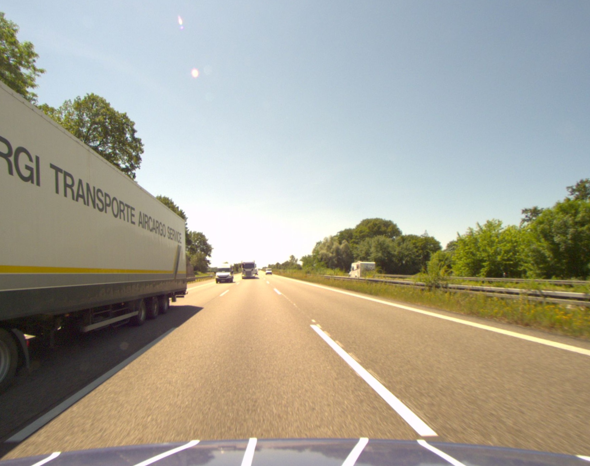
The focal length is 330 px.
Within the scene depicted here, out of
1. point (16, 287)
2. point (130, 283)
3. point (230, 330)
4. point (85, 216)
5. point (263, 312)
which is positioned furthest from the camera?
point (263, 312)

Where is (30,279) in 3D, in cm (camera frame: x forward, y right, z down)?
(422, -383, 65)

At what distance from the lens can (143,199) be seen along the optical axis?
366 inches

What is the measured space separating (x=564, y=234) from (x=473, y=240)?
44.8 ft

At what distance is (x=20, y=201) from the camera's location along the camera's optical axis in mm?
4216

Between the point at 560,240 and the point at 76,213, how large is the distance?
4459 cm

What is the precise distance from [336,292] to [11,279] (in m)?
19.3

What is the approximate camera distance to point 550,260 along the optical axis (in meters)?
38.8

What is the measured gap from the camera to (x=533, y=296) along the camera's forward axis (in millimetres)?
10067

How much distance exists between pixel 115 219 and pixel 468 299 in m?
11.9

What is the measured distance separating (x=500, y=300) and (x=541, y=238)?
39.3 metres

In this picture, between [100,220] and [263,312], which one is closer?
[100,220]

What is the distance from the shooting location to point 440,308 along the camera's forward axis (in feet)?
40.7

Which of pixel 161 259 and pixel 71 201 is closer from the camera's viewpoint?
pixel 71 201

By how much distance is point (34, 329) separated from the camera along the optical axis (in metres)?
4.95

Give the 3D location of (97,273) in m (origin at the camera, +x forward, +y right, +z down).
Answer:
(6.20, -4.07, 0.82)

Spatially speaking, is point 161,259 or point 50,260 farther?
point 161,259

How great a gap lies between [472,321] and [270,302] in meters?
8.86

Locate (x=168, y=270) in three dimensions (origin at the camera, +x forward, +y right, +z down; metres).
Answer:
(11.60, -4.75, 1.38)

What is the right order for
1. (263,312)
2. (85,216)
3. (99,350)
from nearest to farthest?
1. (85,216)
2. (99,350)
3. (263,312)

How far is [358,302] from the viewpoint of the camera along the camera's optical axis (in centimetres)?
1549

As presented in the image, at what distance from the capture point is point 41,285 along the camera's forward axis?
444 cm

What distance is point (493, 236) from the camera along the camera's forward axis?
49.6 metres
